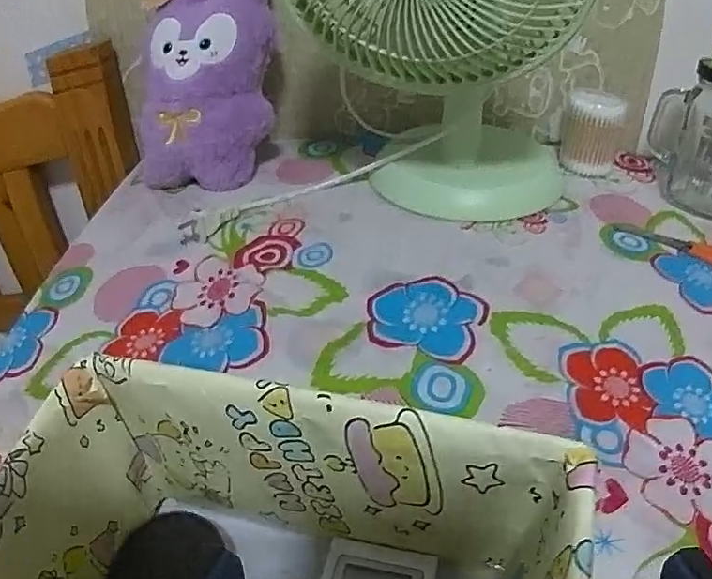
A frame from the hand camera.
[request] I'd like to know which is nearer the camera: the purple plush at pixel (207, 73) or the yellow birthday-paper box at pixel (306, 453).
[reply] yellow birthday-paper box
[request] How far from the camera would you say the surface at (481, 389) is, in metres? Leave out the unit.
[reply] 0.312
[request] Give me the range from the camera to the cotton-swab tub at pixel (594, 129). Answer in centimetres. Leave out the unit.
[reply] 49.4
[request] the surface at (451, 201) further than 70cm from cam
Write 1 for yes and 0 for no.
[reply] 0
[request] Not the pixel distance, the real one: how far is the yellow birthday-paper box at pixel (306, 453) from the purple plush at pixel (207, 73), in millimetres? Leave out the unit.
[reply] 395
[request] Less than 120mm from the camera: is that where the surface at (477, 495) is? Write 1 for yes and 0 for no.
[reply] 0
